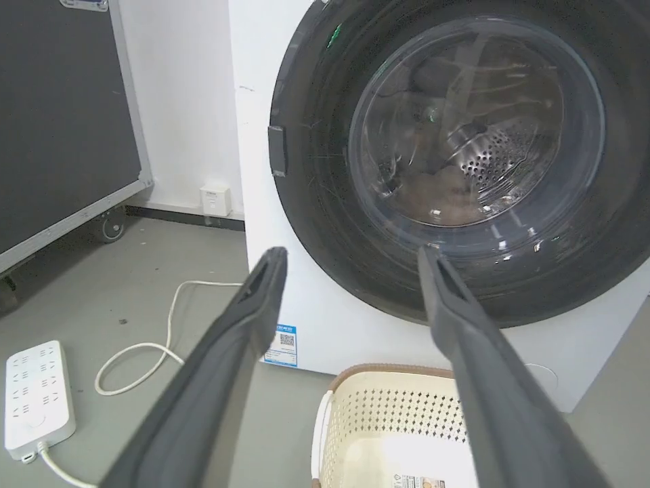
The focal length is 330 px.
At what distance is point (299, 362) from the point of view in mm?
657

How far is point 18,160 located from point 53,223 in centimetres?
17.6

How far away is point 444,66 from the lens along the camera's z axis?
37.3 centimetres

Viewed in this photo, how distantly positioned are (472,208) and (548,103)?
161 mm

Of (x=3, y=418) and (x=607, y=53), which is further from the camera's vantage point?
(x=3, y=418)

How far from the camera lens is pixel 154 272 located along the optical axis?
1.011 m

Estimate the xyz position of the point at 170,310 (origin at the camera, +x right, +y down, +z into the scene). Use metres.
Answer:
(-0.384, 0.166, 0.868)

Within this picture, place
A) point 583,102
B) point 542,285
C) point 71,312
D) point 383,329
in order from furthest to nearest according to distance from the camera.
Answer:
1. point 71,312
2. point 383,329
3. point 542,285
4. point 583,102

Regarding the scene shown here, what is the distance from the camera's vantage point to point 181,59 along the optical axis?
0.985 metres

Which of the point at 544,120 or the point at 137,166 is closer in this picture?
the point at 544,120

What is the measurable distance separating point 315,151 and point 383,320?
0.302 m

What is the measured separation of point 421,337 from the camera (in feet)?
1.821

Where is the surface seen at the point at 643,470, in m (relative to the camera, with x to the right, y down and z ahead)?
(0.551, 0.397, 0.501)

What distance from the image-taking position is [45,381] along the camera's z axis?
0.655 metres

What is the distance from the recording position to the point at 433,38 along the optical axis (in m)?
0.352

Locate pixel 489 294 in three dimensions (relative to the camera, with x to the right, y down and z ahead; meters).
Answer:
(0.222, 0.069, 0.429)

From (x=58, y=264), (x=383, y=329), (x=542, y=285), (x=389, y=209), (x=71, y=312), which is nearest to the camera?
(x=542, y=285)

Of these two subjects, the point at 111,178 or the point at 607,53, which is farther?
the point at 111,178

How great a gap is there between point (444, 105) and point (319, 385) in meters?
0.551

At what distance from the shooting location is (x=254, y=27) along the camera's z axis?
38.5 cm

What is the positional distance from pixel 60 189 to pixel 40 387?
19.40 inches

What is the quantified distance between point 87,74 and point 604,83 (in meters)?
1.121

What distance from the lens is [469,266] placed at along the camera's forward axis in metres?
0.449
